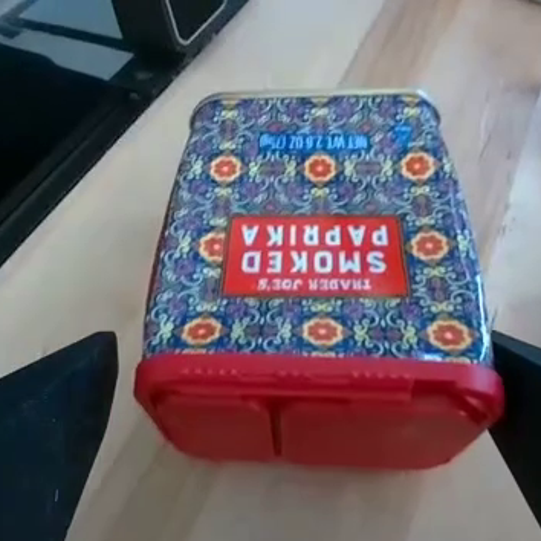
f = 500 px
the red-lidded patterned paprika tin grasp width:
6 cm.
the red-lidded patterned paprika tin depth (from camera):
10 cm.
